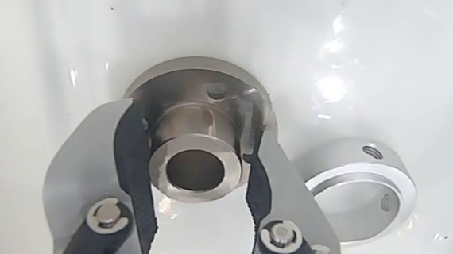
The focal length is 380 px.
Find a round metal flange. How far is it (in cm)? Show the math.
Pixel: (206, 112)
Edges: (185, 58), (227, 193)
Apparent size = sqrt((227 - 185)**2 + (193 - 58)**2) = 141 px
Actual size ~ 4.6 cm
Depth = focal length * actual size / apparent size = 380 * 4.6 / 141 = 12.4 cm
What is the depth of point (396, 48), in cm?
11.9
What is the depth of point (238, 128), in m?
0.12
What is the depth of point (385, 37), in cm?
11.7
